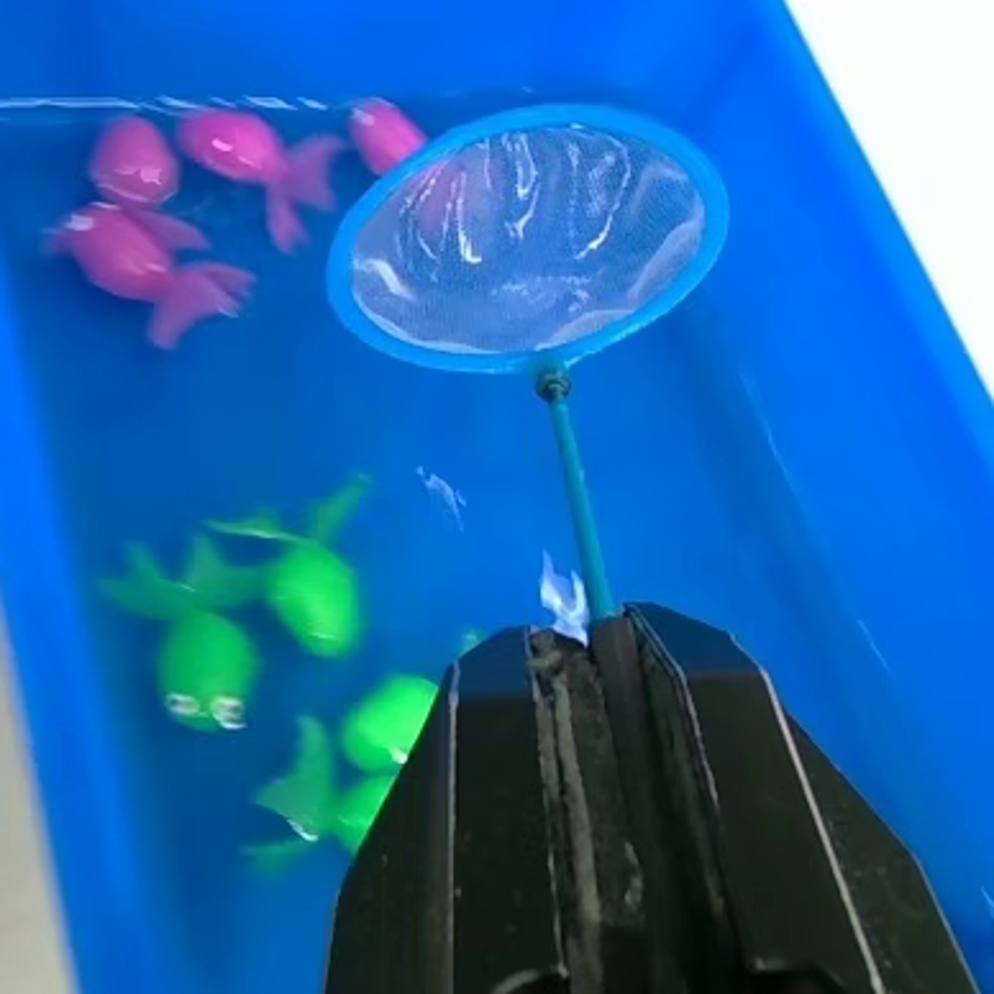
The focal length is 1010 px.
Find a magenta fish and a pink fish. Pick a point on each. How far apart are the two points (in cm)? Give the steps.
Magenta fish: pixel (131, 162), depth ~ 22.1 cm
Pink fish: pixel (234, 144), depth ~ 23.3 cm
Offset in the image plane ~ 2.1 cm
Depth offset = 23.3 - 22.1 = 1.2 cm
Straight-line distance = sqrt(offset in the image plane**2 + depth offset**2) = sqrt(2.1**2 + 1.2**2) = 2.4 cm
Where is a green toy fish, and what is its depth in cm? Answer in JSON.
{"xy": [206, 654], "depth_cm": 19.1}
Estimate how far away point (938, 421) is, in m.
0.215
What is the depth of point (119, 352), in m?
0.216
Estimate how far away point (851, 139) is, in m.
0.228
